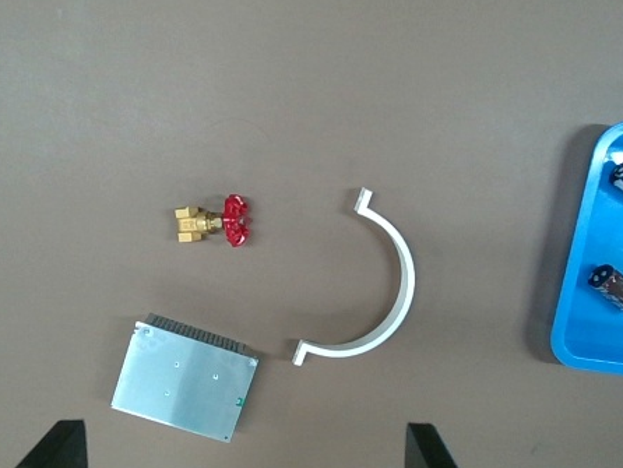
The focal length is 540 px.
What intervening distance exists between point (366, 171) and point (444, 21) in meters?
0.169

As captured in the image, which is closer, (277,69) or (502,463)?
(277,69)

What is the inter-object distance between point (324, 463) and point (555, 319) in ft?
0.977

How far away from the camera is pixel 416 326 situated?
601 millimetres

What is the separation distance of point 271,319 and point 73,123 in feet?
0.947

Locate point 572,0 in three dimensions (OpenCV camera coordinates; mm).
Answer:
(265, -238, 571)

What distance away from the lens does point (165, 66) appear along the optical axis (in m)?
0.540

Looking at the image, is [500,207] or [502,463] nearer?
[500,207]

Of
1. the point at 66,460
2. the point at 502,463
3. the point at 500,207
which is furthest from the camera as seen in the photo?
the point at 502,463

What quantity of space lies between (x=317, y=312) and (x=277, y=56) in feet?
0.885

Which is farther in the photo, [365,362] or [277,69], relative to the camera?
[365,362]

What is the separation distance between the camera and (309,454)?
0.608m

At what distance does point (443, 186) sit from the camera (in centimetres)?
58.3

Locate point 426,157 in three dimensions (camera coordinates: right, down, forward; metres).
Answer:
(0.120, -0.080, 0.577)

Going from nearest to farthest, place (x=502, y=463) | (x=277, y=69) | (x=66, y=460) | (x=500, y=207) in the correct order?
1. (x=66, y=460)
2. (x=277, y=69)
3. (x=500, y=207)
4. (x=502, y=463)

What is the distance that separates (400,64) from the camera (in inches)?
22.15

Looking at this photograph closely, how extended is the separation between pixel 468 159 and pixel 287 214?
0.200 metres

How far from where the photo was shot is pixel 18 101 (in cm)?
52.9

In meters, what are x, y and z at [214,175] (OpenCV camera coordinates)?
(-0.101, -0.060, 0.558)

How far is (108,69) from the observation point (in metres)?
0.534

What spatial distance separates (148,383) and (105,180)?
0.699 ft

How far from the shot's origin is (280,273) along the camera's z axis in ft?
1.897

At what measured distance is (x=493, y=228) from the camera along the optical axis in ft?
1.952
